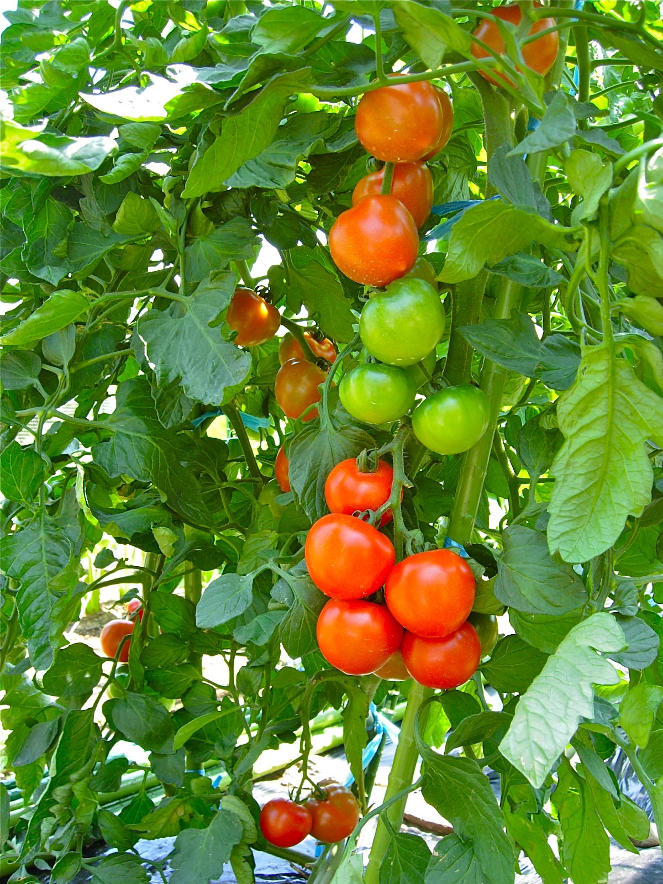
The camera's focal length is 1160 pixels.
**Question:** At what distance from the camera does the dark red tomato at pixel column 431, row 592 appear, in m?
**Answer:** 0.814

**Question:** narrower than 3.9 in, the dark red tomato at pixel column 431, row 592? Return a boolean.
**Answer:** true

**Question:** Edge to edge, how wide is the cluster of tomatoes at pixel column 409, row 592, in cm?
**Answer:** 11.6

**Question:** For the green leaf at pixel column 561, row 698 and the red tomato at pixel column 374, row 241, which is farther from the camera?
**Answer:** red tomato

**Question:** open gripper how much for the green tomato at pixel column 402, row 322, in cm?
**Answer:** 5.7

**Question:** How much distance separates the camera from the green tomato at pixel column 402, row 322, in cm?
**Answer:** 81.5

